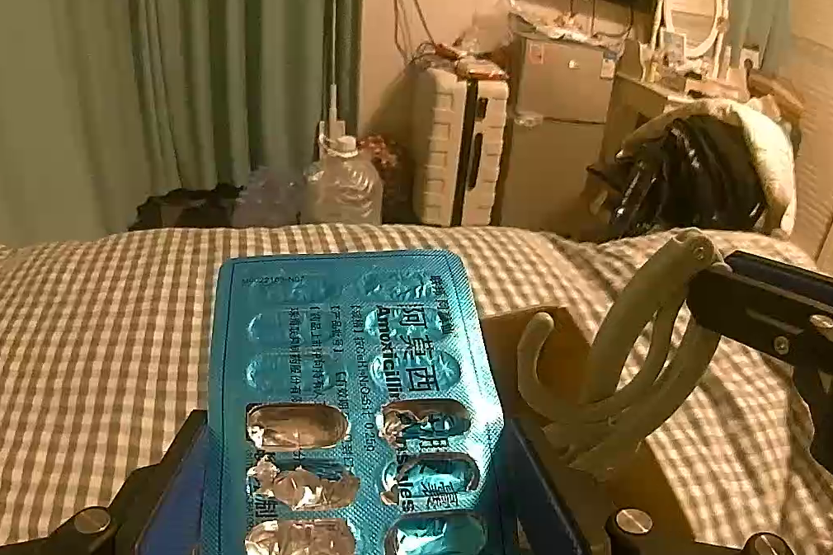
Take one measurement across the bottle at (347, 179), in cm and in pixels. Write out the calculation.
Real size ≈ 24.2 cm
Edges: (305, 179), (380, 179)
Size in pixels = 380 - 305 = 75 px
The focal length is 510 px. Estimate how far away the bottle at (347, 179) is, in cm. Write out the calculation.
Distance from the camera = focal length × real size / size in pixels = 510 × 24.2 / 75 = 164.6 cm
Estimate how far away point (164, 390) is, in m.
0.400
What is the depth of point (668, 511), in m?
0.218
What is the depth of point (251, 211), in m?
1.724
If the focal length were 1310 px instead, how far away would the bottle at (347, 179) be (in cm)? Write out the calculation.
Distance from the camera = focal length × real size / size in pixels = 1310 × 24.2 / 75 = 422.7 cm
